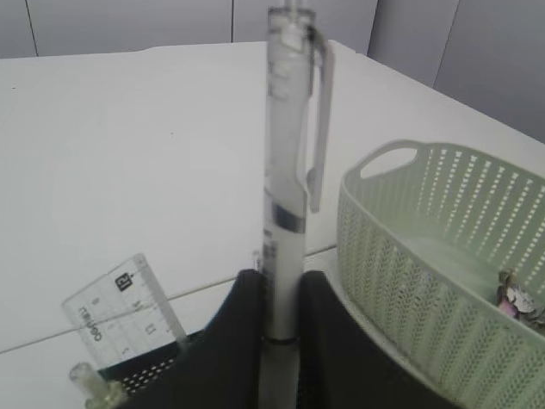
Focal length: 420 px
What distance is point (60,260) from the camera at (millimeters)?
333 mm
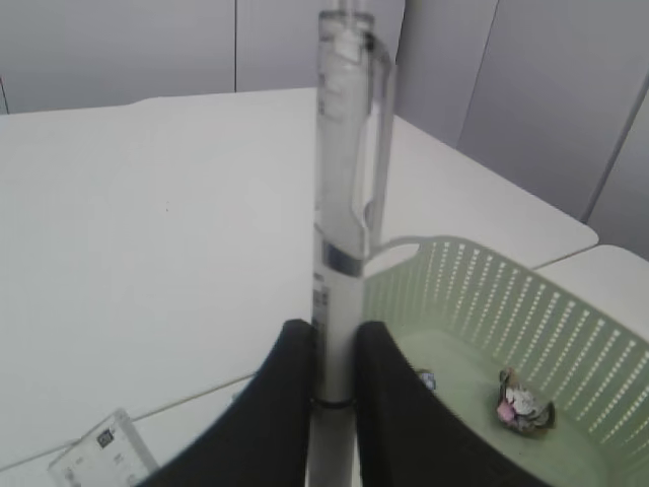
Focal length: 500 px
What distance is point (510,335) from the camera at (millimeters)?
399 mm
